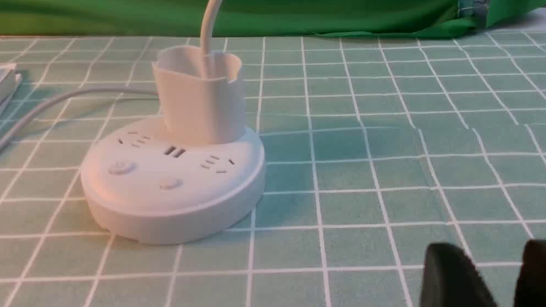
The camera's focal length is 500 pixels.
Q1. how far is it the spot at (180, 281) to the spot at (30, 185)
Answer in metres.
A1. 0.167 m

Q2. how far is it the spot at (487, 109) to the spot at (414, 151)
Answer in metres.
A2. 0.105 m

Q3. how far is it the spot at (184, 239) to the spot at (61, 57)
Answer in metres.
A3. 0.360 m

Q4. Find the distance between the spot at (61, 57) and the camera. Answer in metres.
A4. 0.599 m

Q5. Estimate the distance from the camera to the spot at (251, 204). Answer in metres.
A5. 0.361 m

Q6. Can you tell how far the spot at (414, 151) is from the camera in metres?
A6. 0.411 m

